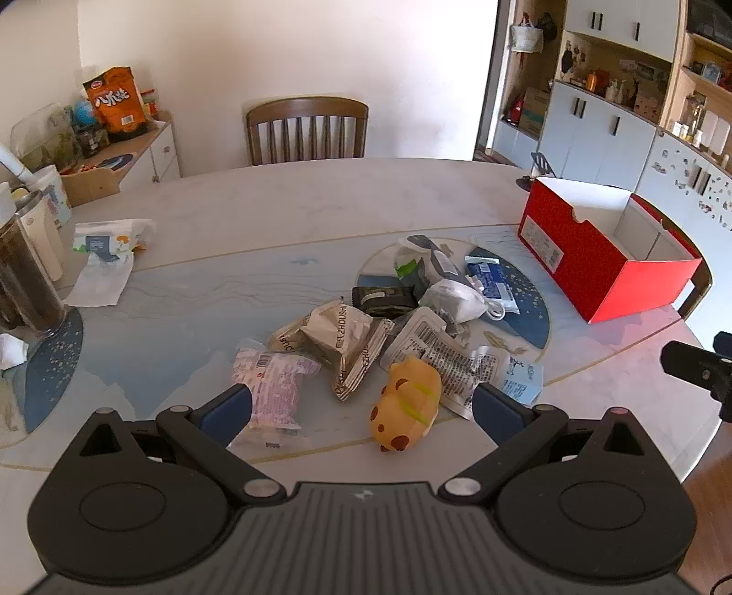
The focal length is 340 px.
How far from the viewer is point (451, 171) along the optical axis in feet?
2.242

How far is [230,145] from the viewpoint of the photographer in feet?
3.684

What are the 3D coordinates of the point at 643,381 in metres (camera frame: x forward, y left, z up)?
(0.309, -0.347, -0.095)

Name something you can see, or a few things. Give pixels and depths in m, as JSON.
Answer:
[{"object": "barcode label", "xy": [426, 339], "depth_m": 0.297}, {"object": "pale marble-patterned oval table", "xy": [284, 202], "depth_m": 0.537}]

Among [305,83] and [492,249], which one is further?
[305,83]

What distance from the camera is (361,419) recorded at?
10.92 inches

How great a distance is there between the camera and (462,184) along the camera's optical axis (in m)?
0.637

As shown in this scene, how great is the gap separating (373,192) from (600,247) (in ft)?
1.249

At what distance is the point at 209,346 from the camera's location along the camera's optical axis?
1.054 feet

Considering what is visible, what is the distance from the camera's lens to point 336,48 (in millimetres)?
978

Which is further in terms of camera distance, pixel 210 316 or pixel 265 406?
pixel 210 316

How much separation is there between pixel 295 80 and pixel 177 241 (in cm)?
92.2

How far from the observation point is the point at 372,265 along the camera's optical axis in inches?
16.85

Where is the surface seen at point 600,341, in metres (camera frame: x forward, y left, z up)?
(0.356, -0.300, -0.047)

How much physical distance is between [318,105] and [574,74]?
7.306 ft

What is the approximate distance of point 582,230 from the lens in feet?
1.201

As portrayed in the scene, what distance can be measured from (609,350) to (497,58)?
117.08 inches

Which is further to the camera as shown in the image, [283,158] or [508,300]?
[283,158]
